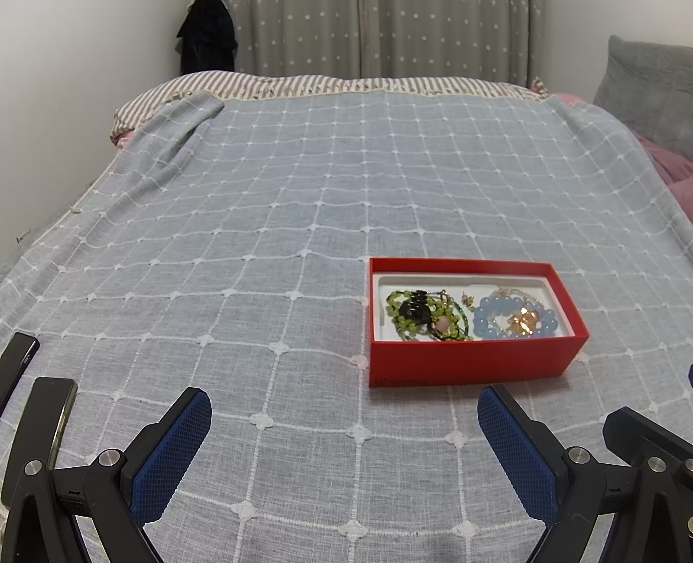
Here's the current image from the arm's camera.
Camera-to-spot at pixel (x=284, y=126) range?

30.4 inches

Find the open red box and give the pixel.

(x=471, y=359)

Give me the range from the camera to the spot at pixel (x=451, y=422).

8.4 inches

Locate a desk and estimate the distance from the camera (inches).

I can't spot any desk.

